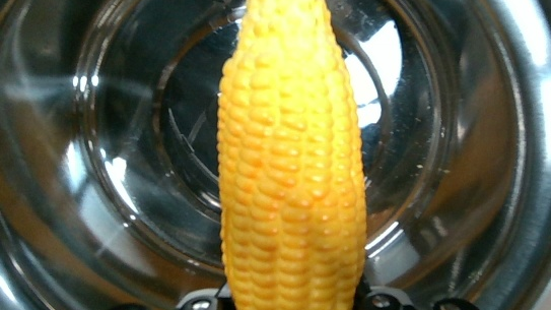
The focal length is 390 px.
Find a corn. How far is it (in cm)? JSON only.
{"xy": [292, 173], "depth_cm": 10.0}
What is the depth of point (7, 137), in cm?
15.4
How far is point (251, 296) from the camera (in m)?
0.111
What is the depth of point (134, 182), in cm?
19.7
